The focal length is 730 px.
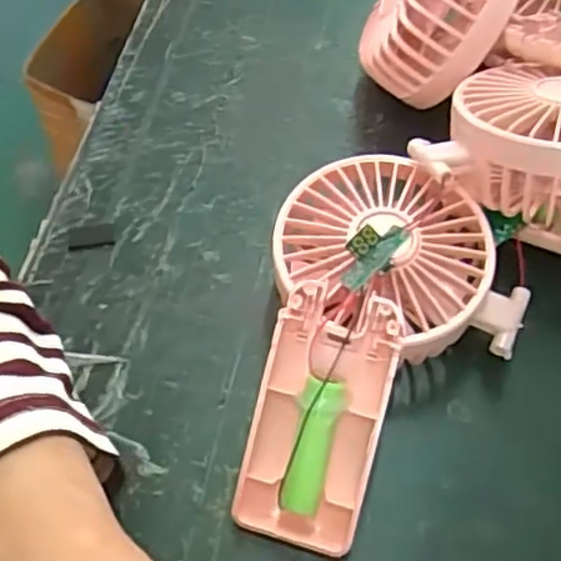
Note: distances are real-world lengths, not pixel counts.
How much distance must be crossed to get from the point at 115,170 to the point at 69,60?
0.734 metres

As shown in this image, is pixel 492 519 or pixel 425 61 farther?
pixel 425 61

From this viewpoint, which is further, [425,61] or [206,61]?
[206,61]

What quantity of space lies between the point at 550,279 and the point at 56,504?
0.230m

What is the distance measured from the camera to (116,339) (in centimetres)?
32.7

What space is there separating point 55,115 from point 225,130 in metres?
0.634

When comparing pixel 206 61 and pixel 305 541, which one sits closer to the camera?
pixel 305 541

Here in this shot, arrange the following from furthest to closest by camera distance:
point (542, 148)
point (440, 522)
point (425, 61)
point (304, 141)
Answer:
1. point (304, 141)
2. point (425, 61)
3. point (440, 522)
4. point (542, 148)

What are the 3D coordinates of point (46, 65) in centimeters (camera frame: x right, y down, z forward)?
(-33.4, -30.7, 103.2)

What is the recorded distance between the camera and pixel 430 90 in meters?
0.346

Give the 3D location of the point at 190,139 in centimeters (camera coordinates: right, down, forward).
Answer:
(-4.7, -7.3, 37.6)

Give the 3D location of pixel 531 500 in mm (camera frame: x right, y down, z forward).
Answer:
(99, 86, 295)

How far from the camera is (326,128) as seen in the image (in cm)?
37.9

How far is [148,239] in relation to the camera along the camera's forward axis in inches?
13.81

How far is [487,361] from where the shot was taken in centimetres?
32.4

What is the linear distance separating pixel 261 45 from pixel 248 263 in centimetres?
14.2

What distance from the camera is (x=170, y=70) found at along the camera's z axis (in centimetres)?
39.7

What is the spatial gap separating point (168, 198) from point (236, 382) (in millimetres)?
103

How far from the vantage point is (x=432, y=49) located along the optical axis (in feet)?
1.068

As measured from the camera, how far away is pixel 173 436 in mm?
305

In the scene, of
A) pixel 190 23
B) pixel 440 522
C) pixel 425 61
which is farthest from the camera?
pixel 190 23

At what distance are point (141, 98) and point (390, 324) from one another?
0.673 feet

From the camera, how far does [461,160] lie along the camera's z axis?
29.5 centimetres
